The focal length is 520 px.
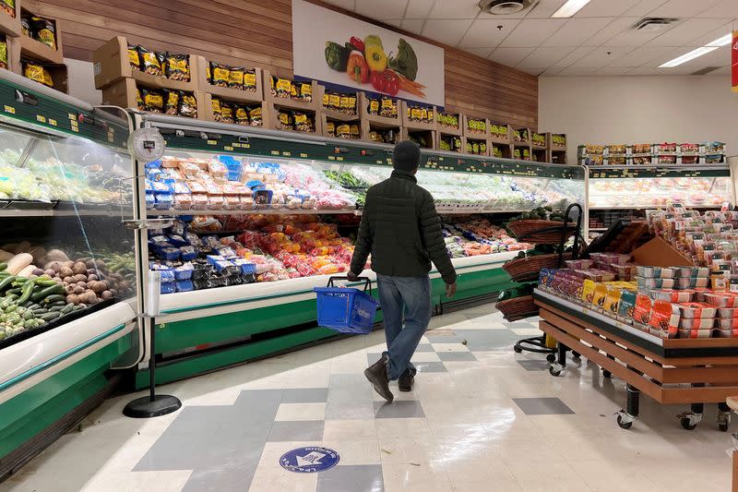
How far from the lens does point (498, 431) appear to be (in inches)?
120

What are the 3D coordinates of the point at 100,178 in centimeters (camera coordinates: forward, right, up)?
(342, -178, 45)

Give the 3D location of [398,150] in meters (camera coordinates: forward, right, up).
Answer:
(3.56, 0.20, 0.66)

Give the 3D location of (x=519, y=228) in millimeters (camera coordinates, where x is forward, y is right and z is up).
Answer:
(4328, 1266, 147)

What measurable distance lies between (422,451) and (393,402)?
0.75 m

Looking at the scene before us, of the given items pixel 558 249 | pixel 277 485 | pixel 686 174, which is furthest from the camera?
pixel 686 174

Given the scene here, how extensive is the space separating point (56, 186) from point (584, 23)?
7.56 metres

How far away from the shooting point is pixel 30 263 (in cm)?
319

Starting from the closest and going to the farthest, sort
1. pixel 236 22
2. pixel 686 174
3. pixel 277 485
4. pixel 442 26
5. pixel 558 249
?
1. pixel 277 485
2. pixel 558 249
3. pixel 236 22
4. pixel 442 26
5. pixel 686 174

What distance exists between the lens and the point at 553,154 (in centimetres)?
1021

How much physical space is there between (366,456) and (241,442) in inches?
28.4

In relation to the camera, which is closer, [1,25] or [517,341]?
[1,25]

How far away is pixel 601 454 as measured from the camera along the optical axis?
274cm

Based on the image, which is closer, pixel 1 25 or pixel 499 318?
pixel 1 25

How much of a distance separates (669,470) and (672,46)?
8.86 metres

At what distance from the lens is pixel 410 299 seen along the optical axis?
3.51 m

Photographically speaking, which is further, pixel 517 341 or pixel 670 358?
pixel 517 341

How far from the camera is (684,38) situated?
28.3 ft

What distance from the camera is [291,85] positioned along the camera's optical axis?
5359 millimetres

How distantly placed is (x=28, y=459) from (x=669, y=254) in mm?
4142

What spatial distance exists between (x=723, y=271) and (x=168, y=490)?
11.2 feet

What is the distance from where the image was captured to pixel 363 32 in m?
7.26

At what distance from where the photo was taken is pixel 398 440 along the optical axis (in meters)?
2.93
